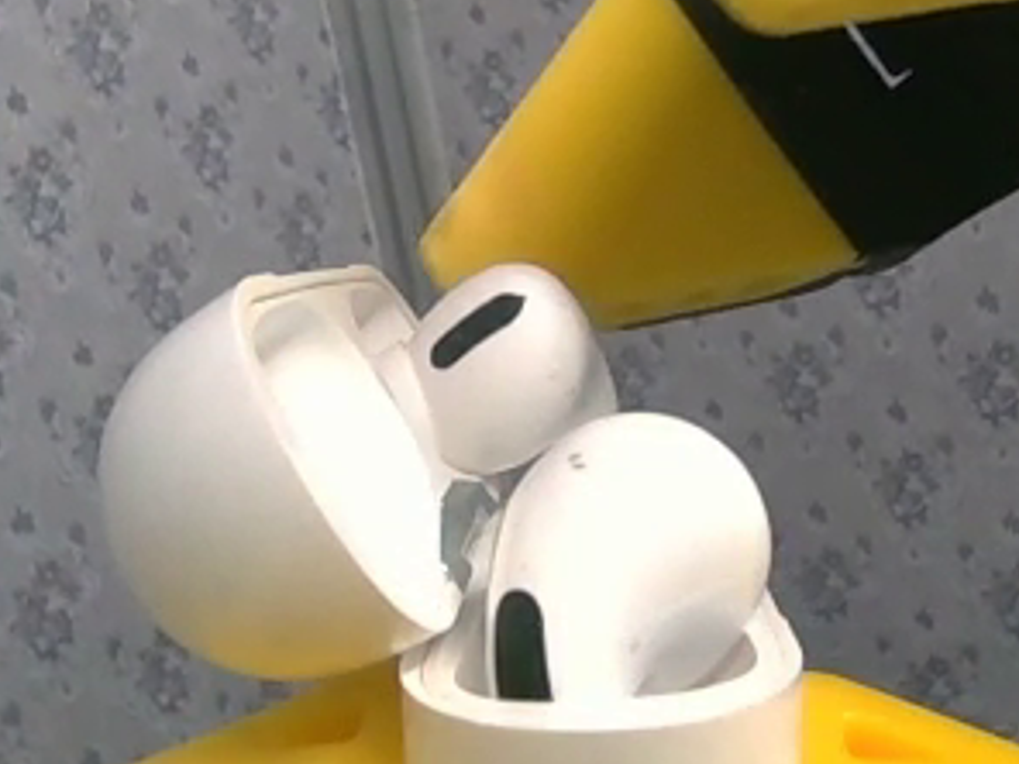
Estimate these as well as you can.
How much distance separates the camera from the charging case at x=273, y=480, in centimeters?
Roughly 7.3 cm.
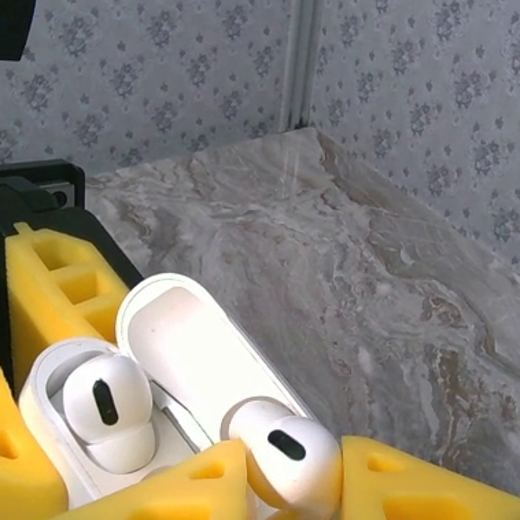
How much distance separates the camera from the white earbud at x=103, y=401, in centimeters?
Roughly 9.3 cm.
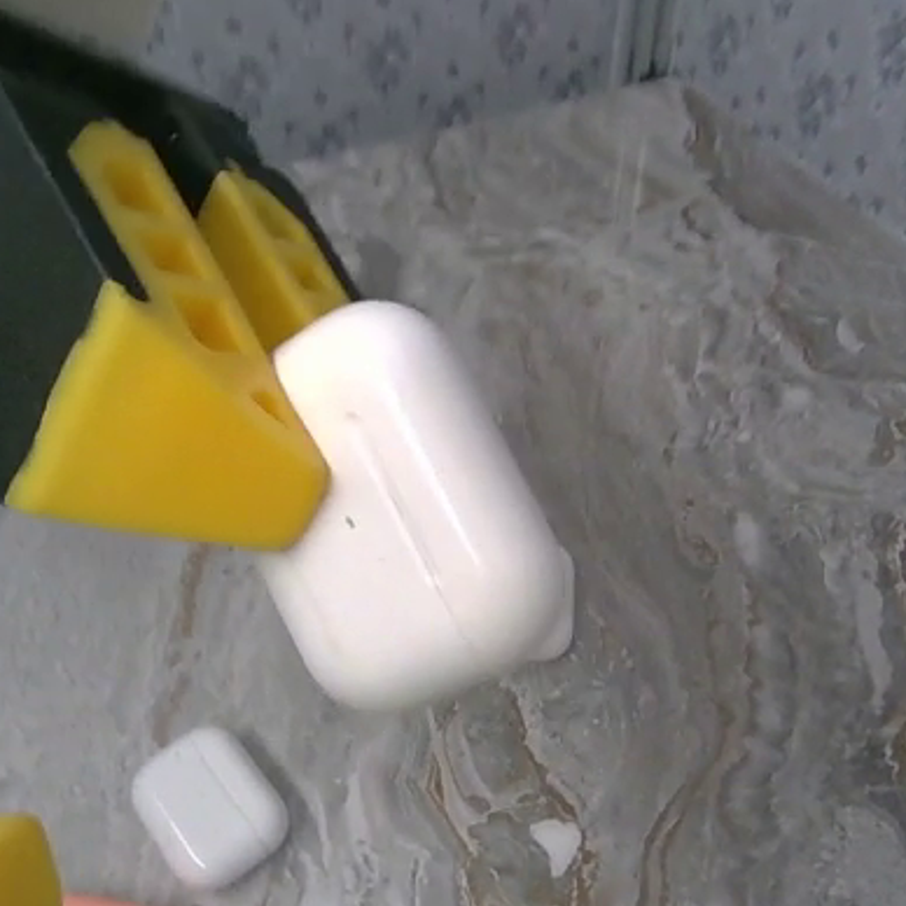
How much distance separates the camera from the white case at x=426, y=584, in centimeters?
Roughly 13.1 cm.
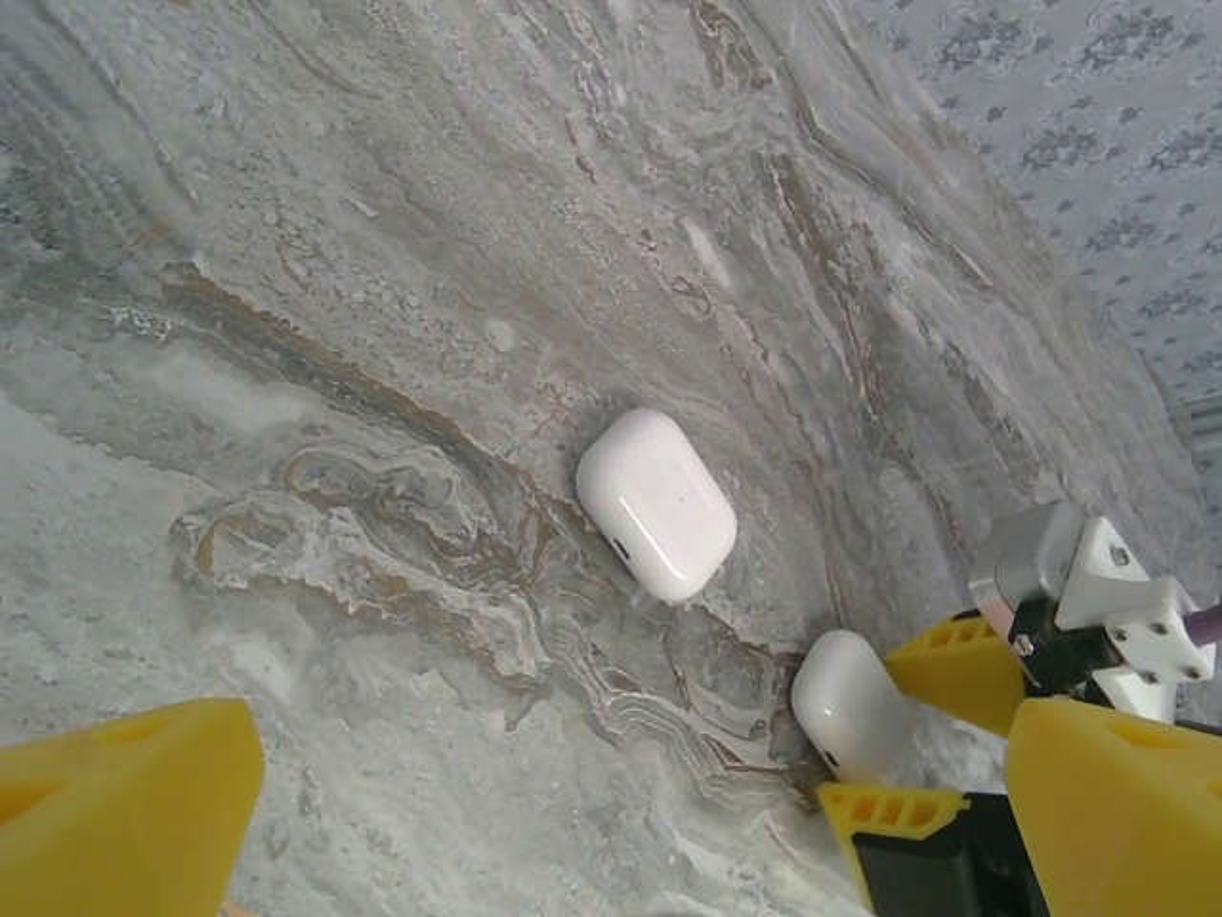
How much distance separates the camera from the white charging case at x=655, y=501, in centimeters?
Roughly 23.5 cm.
